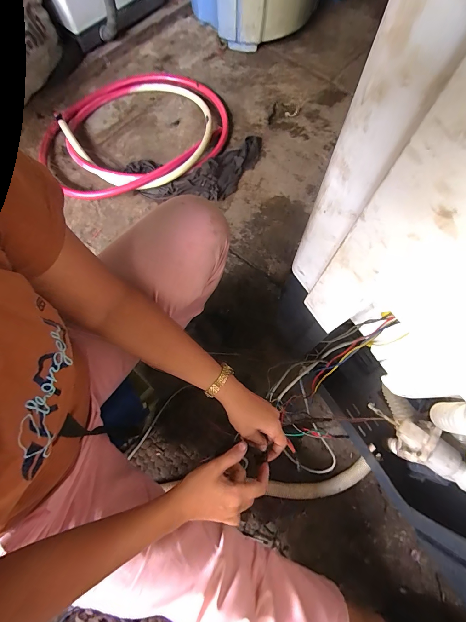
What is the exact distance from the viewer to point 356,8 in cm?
108.5

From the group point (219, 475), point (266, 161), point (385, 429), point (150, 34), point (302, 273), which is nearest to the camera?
point (219, 475)

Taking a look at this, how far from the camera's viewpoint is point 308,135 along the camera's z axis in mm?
997

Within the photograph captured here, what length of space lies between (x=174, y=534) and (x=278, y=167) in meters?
1.01

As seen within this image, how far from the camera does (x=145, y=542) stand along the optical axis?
1.165 feet

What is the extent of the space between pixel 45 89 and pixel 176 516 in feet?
4.19

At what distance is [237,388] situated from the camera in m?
0.46

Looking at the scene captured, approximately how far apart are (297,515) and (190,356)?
1.747 feet

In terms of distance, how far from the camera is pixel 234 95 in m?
1.05

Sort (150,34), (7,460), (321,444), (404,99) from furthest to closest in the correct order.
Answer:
(150,34) > (321,444) > (7,460) > (404,99)

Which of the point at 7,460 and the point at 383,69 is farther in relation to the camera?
the point at 7,460

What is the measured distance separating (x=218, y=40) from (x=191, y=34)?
0.10 m

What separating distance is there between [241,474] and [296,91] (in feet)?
4.09

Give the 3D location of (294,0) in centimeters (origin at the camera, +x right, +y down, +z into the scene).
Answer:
(20.0, -101.3, 94.7)

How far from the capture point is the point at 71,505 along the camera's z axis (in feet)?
1.36

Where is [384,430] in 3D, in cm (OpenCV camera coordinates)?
(34.0, 26.8, 64.9)

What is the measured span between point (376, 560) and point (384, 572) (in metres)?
0.03

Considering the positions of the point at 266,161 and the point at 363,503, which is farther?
the point at 266,161

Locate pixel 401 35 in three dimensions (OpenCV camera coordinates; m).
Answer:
(0.101, -0.165, 0.174)

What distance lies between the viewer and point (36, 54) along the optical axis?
86.6 centimetres

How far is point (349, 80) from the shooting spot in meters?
1.07

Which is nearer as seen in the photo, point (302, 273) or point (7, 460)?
point (7, 460)

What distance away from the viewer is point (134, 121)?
38.93 inches
